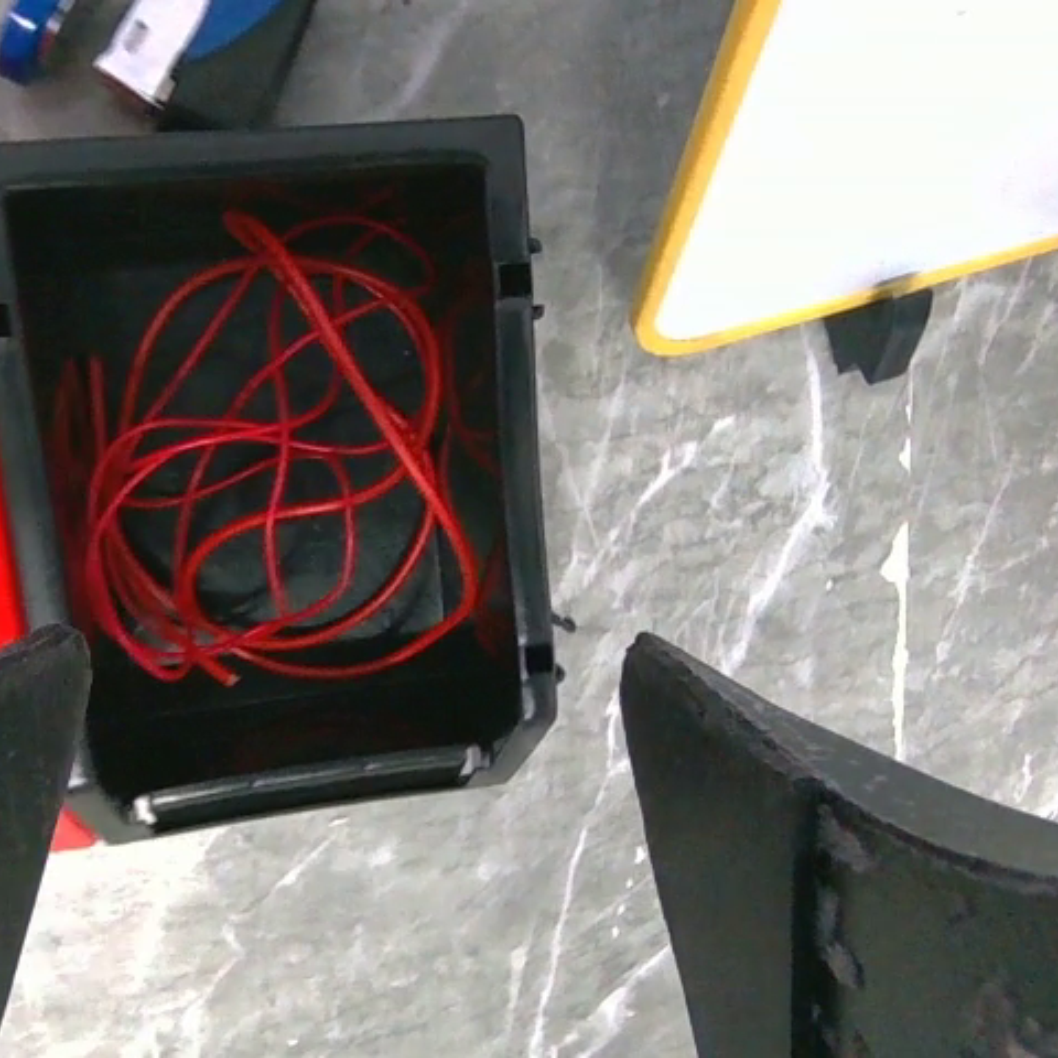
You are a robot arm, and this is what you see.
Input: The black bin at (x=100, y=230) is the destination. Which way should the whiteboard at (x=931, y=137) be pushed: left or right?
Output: Left
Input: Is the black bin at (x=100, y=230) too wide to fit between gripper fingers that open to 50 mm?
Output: Yep
